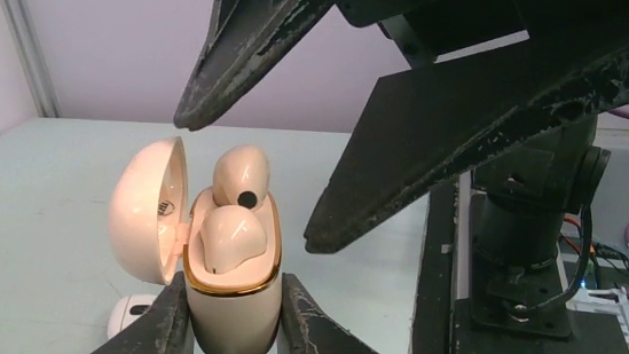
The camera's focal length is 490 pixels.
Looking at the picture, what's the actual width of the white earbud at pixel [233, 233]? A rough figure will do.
14 mm

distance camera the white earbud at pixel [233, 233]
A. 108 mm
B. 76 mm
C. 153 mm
A.

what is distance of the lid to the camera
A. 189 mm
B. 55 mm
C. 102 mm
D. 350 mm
C.

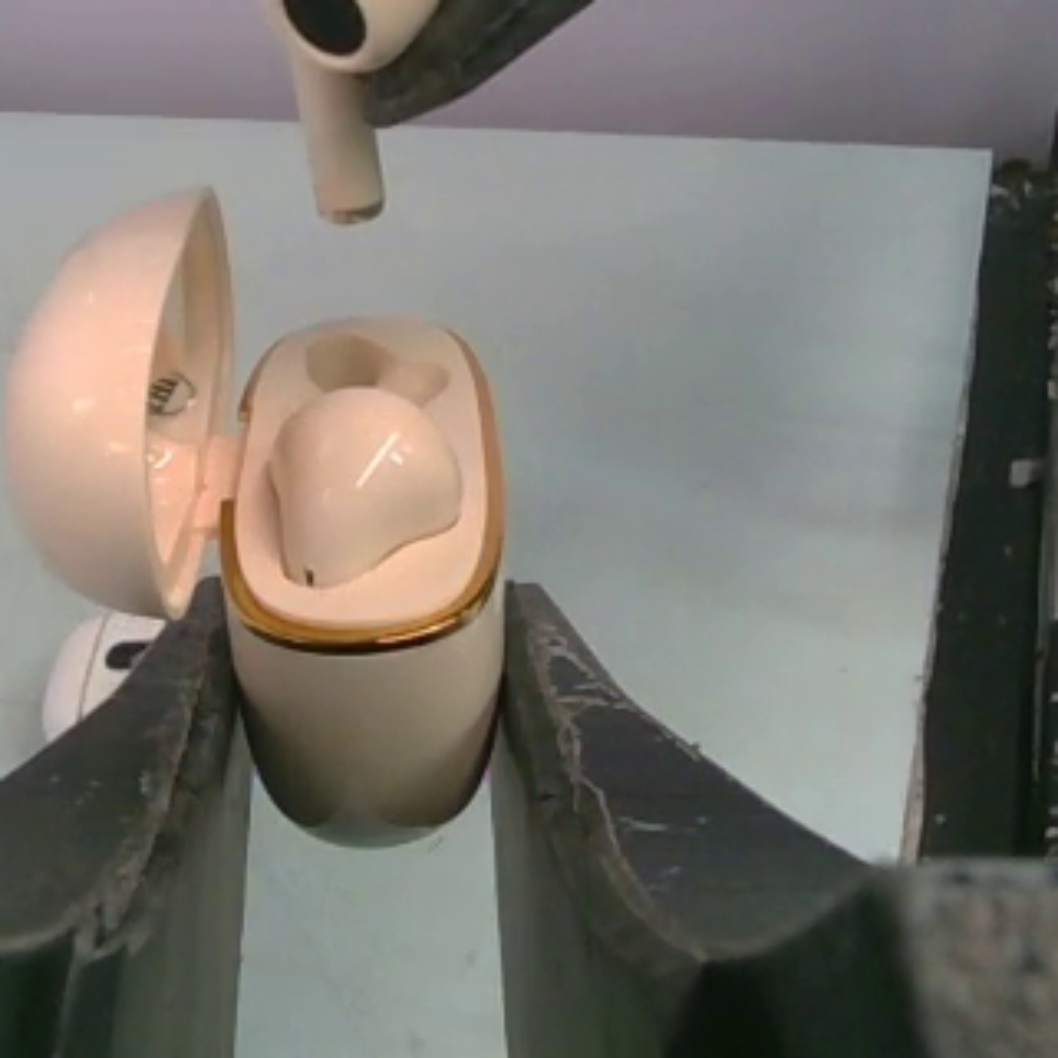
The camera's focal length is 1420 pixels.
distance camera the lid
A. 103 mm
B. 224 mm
A.

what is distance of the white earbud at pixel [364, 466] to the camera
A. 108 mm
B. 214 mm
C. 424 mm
A.

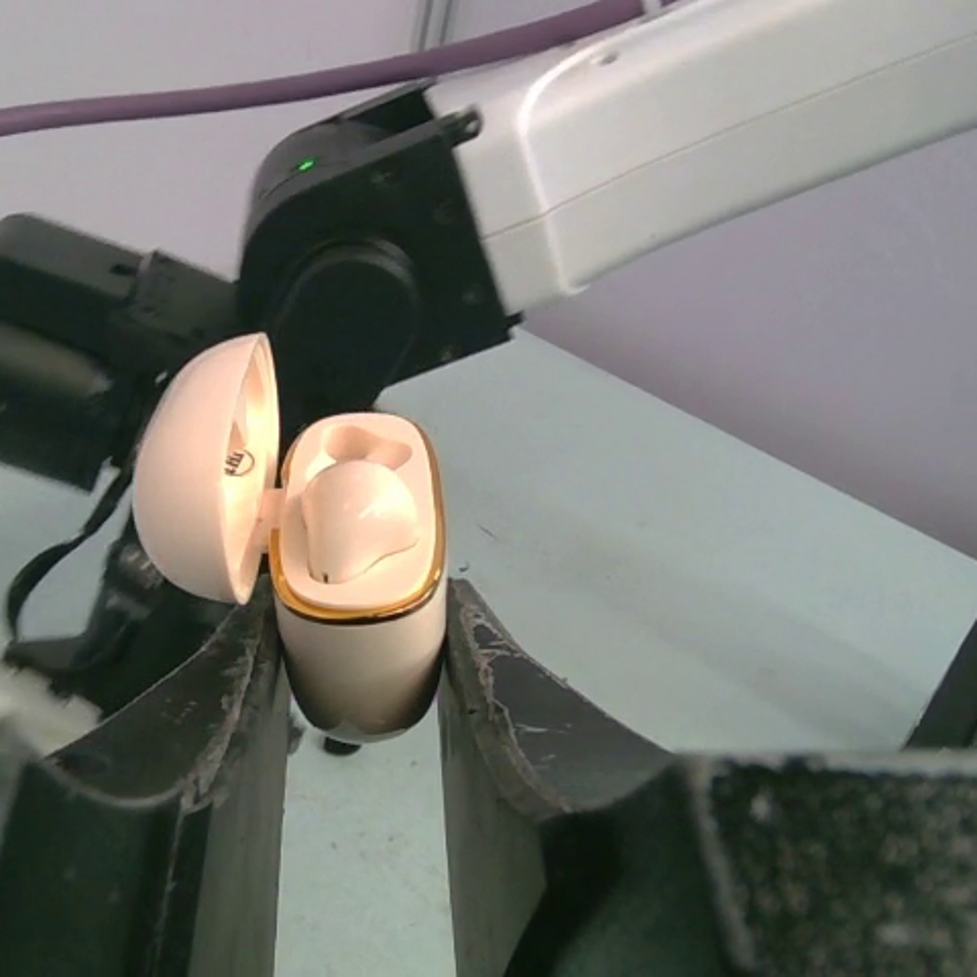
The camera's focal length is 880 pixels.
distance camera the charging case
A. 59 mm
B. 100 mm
B.

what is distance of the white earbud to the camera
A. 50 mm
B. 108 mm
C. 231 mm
B.

